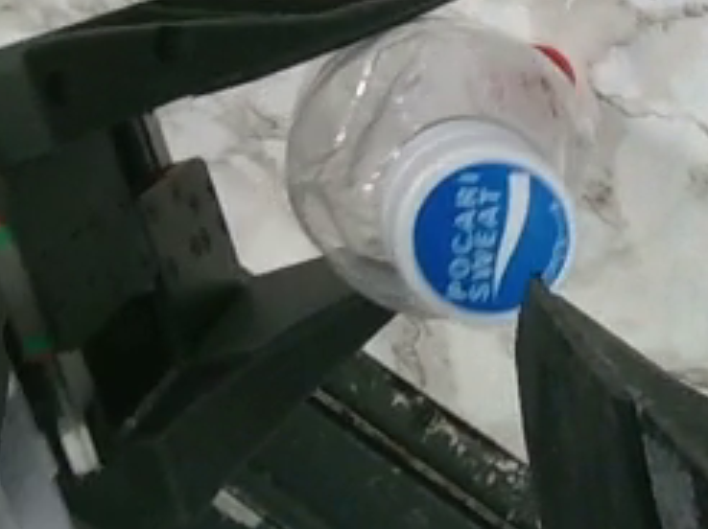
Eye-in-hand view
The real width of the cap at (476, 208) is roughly 2.8cm.
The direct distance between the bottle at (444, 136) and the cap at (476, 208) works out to 1.4cm.
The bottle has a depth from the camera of 18.1cm.
